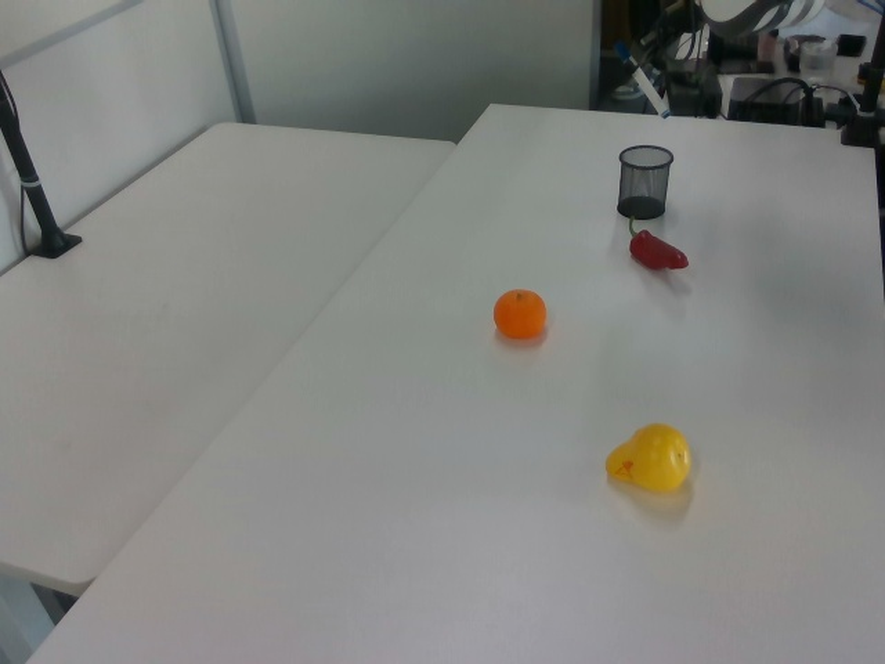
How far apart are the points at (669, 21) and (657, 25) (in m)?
0.021
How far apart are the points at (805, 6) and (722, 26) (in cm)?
11.4
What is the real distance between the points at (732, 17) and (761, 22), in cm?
3.9
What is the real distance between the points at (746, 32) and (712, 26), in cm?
4.3
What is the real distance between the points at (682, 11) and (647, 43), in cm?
6.7
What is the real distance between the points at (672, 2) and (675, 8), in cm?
1.1
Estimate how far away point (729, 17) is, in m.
1.040
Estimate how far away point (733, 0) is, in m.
1.027
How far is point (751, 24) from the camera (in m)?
1.035
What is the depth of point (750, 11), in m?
1.023
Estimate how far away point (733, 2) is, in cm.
102.7
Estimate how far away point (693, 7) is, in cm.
119.9
